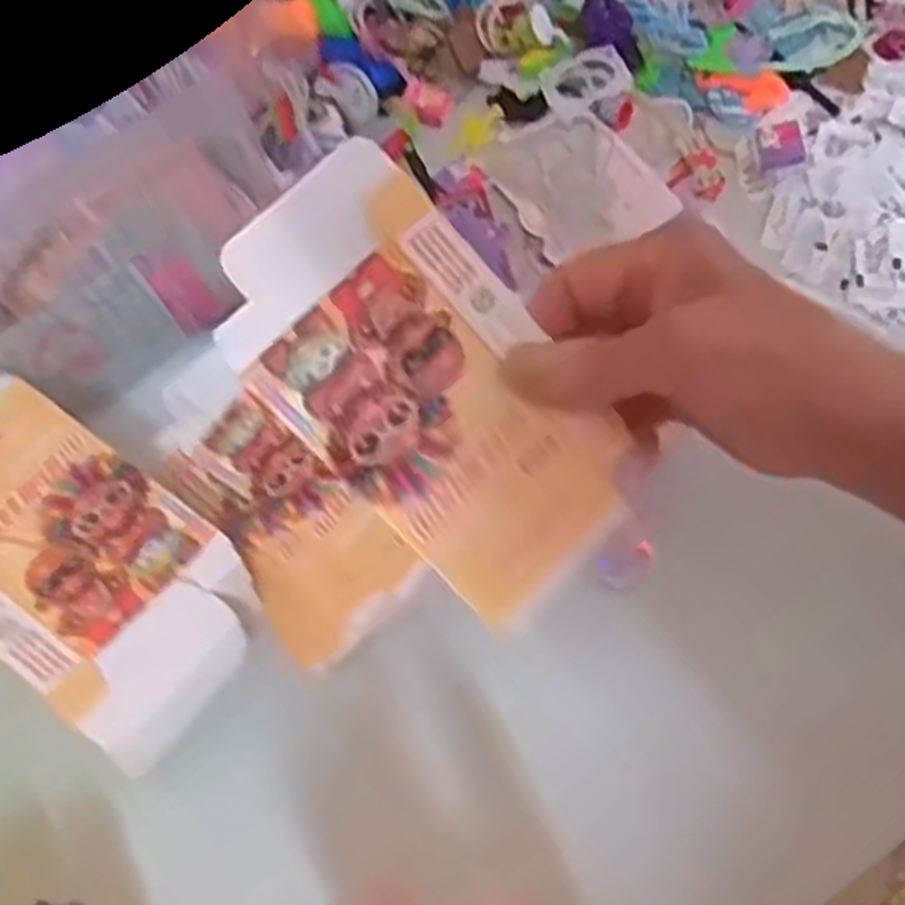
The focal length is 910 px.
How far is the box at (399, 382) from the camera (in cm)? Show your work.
Edge pixels: (263, 212), (576, 566)
Physical span ≈ 15.4 cm
Span in pixels = √((576 − 263)² + (566 − 212)²) = 473 px
Depth = focal length × physical span / span in pixels = 910 × 15.4 / 473 = 29.6 cm
